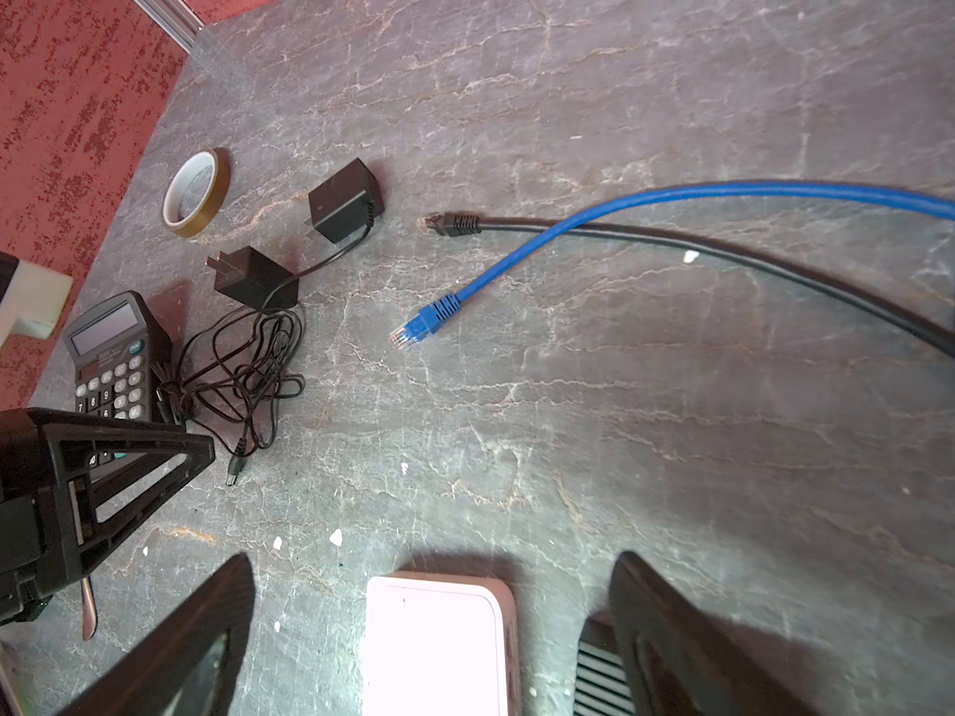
- If you walked around to the far side and faced the camera, would the black power adapter at (345, 201) be on your right or left relative to the calculator at (110, 347)?
= left
- Scrolling through this picture from its upper end, which of the calculator at (110, 347) or the black power adapter at (345, 201) do you come across first?
= the black power adapter
- To correct an aim that landed on the calculator at (110, 347) when the black power adapter at (345, 201) was the target, which way in the image should it move, right or left?
= right
